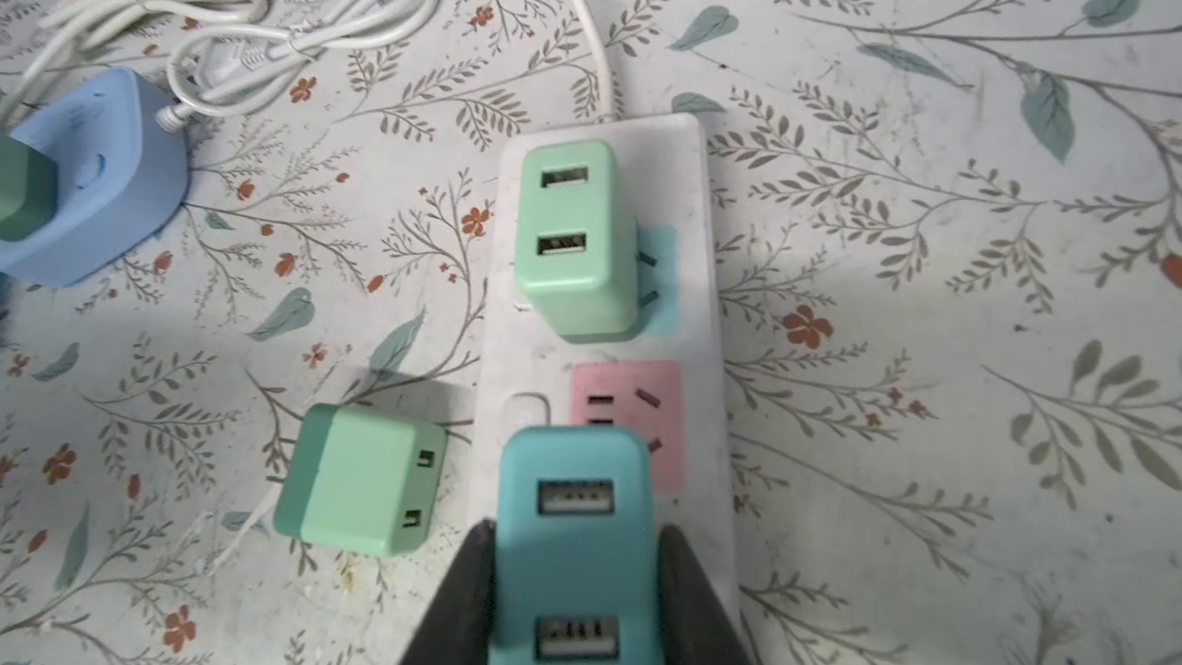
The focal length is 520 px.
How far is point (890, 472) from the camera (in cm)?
15.8
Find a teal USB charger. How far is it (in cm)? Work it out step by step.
Pixel: (573, 576)
Endpoints: (495, 580), (658, 580)
Apparent span = 658 - 495 = 163 px
Actual span ≈ 2.5 cm
Distance from the camera = focal length * actual span / apparent span = 520 * 2.5 / 163 = 8.0 cm
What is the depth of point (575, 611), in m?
0.08
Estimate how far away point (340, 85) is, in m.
0.28
